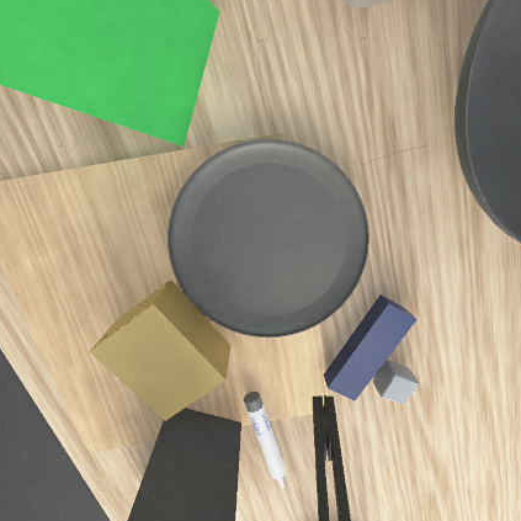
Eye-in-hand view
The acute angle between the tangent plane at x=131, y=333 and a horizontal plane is 0°.
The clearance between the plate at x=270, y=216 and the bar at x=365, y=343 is 2.8 centimetres.
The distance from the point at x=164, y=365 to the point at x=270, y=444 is 14.5 centimetres.
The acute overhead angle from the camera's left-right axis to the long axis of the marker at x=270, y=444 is 74°.
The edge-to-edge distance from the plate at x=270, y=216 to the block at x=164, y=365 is 0.5 centimetres.
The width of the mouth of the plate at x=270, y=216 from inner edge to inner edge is 15.6 centimetres.
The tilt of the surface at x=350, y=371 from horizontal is 1°.
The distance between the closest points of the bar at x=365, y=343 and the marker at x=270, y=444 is 6.2 centimetres.
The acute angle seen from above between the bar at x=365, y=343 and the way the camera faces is 31°.
